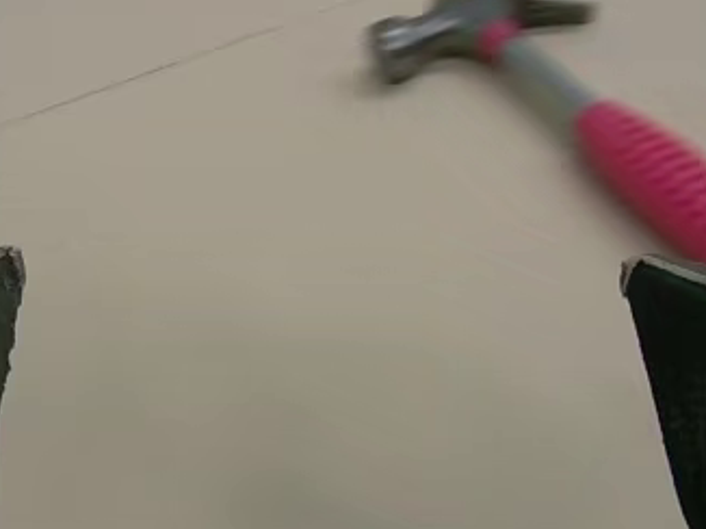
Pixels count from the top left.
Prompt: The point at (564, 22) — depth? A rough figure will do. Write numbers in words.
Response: Thirty centimetres.

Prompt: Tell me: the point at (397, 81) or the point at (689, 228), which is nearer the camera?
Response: The point at (689, 228).

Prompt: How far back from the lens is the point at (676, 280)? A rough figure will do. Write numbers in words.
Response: Nine centimetres.

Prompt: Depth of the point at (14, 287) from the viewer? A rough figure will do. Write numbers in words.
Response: Ten centimetres.

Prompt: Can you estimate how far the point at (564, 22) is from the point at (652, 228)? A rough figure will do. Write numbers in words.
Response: Ten centimetres.

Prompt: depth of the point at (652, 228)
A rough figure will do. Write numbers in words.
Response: Twenty-three centimetres.

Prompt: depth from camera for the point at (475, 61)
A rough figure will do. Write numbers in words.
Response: Twenty-nine centimetres.

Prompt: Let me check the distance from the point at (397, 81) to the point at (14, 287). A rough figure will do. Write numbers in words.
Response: Twenty-one centimetres.

